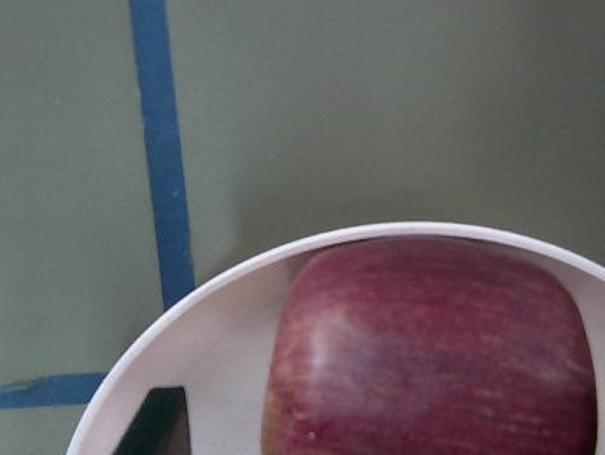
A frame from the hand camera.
Query: Camera distance of the apple (cm)?
Result: 13.2 centimeters
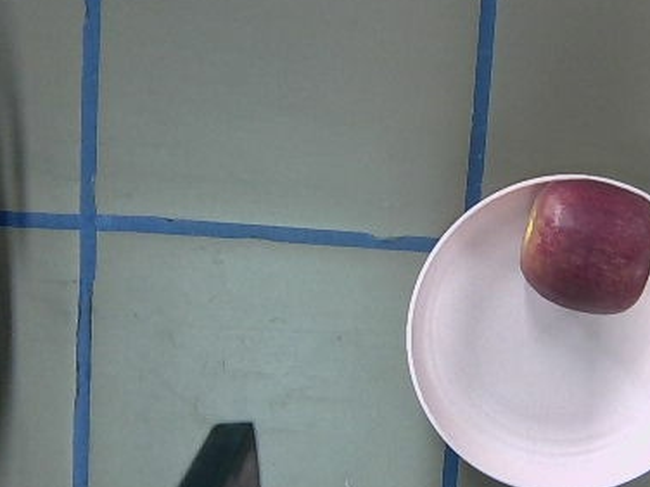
Query: Camera distance of the apple (cm)?
Result: 43.5 centimeters
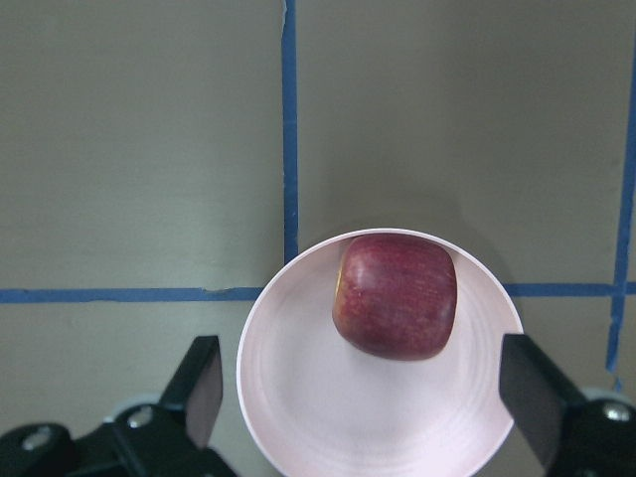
Query: Camera distance of the apple (cm)?
Result: 25.7 centimeters
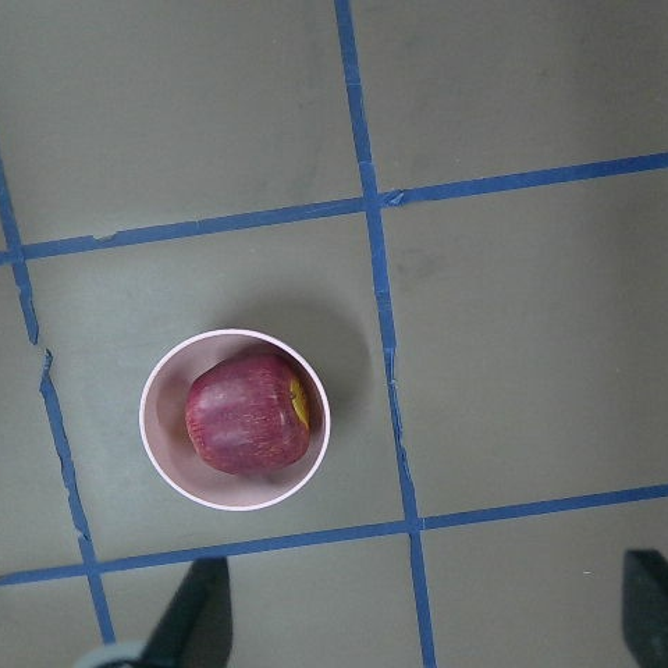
Query: Camera distance of the apple (cm)?
Result: 39.2 centimeters
